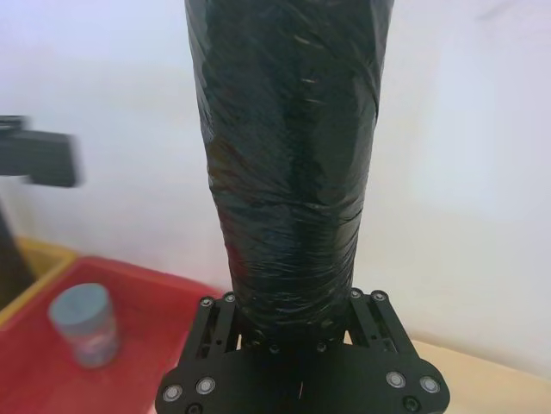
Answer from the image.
Estimate how far the glossy black cylinder at (287, 154) lies from the surface at (448, 169) in the physical scene. [millimetres]
Answer: 197
Distance of the surface at (126, 236) relative to the surface at (393, 324), in millimetres?
Answer: 331
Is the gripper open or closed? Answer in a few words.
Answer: Can't tell from this view
Is the distance from the camera to the surface at (393, 324) greater than the distance to the glossy black cylinder at (287, 154)? True or false?
Answer: True
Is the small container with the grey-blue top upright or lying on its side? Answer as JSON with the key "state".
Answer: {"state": "upright"}
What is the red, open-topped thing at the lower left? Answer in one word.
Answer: Bin
